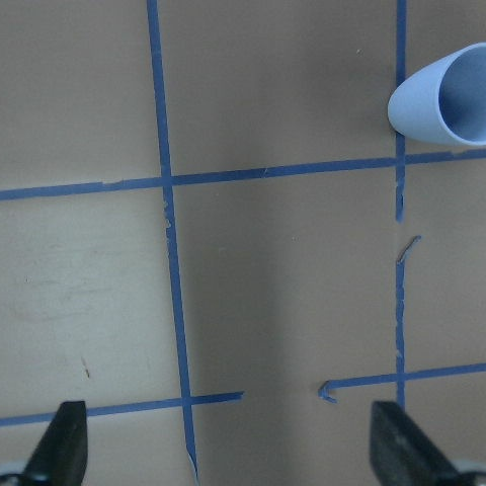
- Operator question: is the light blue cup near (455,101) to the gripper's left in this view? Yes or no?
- no
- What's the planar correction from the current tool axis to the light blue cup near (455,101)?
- right: 24.2 centimeters, up: 16.2 centimeters
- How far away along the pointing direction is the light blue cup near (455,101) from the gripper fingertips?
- approximately 31.5 centimeters
